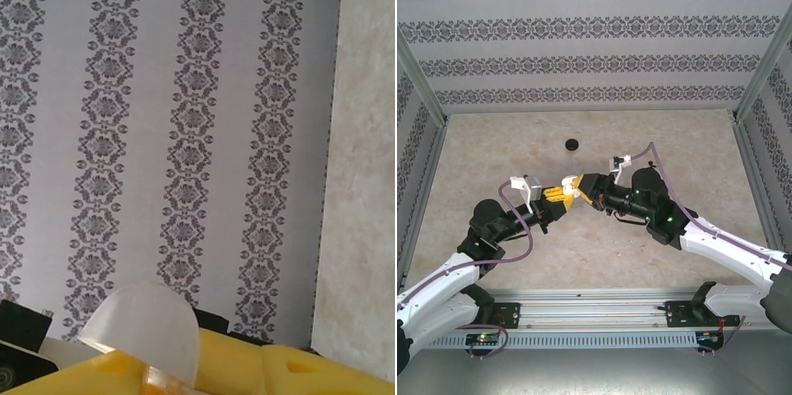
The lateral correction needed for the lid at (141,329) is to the left.
